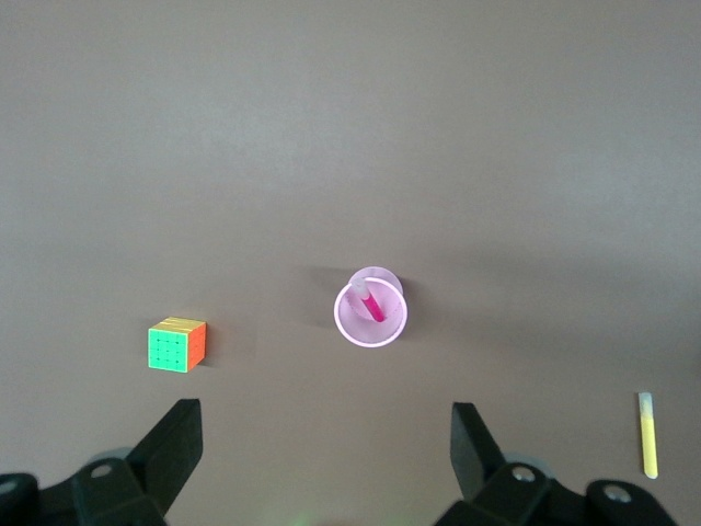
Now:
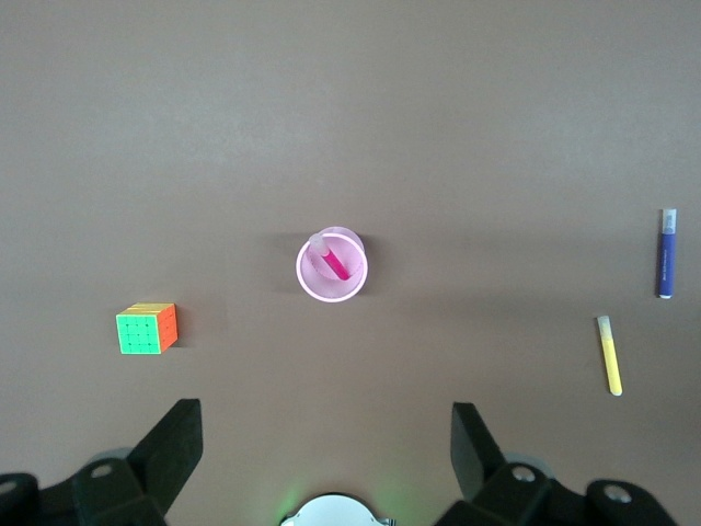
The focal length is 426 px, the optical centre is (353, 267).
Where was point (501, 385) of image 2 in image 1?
[527, 448]
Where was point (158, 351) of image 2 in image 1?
[184, 369]
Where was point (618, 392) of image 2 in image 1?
[653, 475]
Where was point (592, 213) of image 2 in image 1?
[646, 285]
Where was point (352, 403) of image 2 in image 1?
[371, 446]
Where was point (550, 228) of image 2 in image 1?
[599, 295]
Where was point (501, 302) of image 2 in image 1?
[538, 365]
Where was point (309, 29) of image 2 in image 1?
[376, 68]
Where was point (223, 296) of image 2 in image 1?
[256, 322]
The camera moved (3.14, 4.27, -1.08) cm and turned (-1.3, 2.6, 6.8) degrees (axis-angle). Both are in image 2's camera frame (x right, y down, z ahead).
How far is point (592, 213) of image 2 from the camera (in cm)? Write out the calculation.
Same point in image 1: (646, 285)
Lens distortion: small
Corrected for the turn = (646, 285) rotated by (1.3, -2.6, -6.8) degrees = (618, 242)
Parallax in y = 242 - 213 = 29 px
Pixels from centre = 242 - 267 = -25 px
Depth = (focal length * move down - pixels from centre * move ahead) / parallax = (426 * 4.27 - (-25) * (-1.08)) / 29 = (1819.02 - 27) / 29 = 1792.02 / 29 = 61.8 cm
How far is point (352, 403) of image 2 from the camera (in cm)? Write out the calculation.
Same point in image 1: (371, 446)
Lens distortion: small
Corrected for the turn = (371, 446) rotated by (1.3, -2.6, -6.8) degrees = (372, 432)
Parallax in y = 432 - 403 = 29 px
Pixels from centre = 432 - 267 = 165 px
Depth = (focal length * move down - pixels from centre * move ahead) / parallax = (426 * 4.27 - 165 * (-1.08)) / 29 = (1819.02 - (-178.2)) / 29 = 1997.22 / 29 = 68.9 cm
